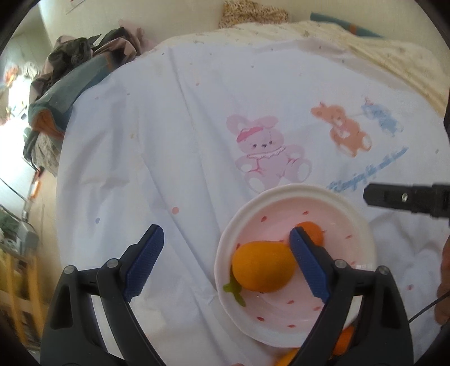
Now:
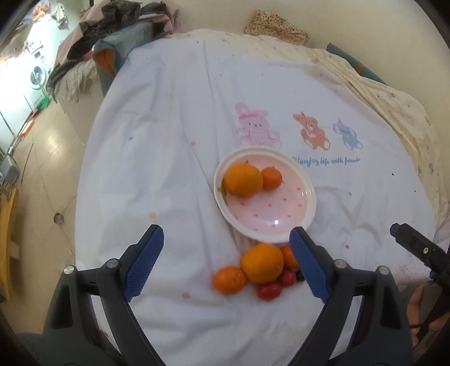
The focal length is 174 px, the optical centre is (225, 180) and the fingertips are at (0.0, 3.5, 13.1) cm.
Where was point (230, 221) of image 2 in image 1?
[251, 334]
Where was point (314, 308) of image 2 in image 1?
out of view
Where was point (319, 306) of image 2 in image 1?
out of view
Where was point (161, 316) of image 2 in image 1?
out of view
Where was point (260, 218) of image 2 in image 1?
[298, 303]
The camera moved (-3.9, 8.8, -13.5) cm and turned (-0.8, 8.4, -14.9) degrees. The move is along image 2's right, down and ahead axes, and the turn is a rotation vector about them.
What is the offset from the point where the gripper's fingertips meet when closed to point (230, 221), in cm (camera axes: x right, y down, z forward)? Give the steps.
Same point in image 1: (251, 334)
Lens distortion: too large to triangulate
Depth ~ 25.5 cm
Right of the camera = (x - centre x) * depth / focal length = (230 - 225) * 25.5 / 174 = 0.7 cm
Down from the camera = (y - centre y) * depth / focal length = (221 - 180) * 25.5 / 174 = 6.0 cm
Offset = (right, down, depth) - fingertips = (0.7, 6.0, 25.5) - (0.0, 3.5, 13.1) = (0.7, 2.5, 12.4) cm
Between the fingers? no
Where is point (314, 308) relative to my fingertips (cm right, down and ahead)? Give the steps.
Same point in image 1: out of view, so can't triangulate
Depth ~ 19.7 cm
Right of the camera ~ 14.4 cm
Down from the camera ~ 20.8 cm
Offset = (right, down, depth) - fingertips = (14.4, 20.8, 19.7) - (0.0, 3.5, 13.1) = (14.4, 17.3, 6.6) cm
Between the fingers? no
